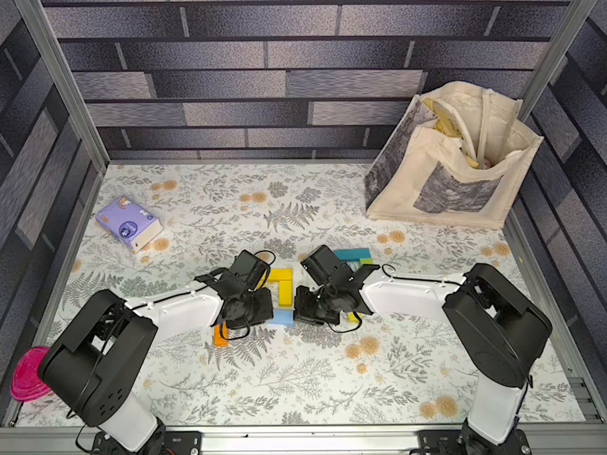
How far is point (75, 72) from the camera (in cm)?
103.7
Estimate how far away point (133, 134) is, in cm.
120.3
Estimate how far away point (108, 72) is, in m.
1.04
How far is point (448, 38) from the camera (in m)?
0.98
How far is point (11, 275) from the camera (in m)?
0.85
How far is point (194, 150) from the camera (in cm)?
124.6
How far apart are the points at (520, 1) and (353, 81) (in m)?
0.40
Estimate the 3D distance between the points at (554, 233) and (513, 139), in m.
0.27
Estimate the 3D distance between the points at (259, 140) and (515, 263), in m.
0.76
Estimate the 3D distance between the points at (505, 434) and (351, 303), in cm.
29.3
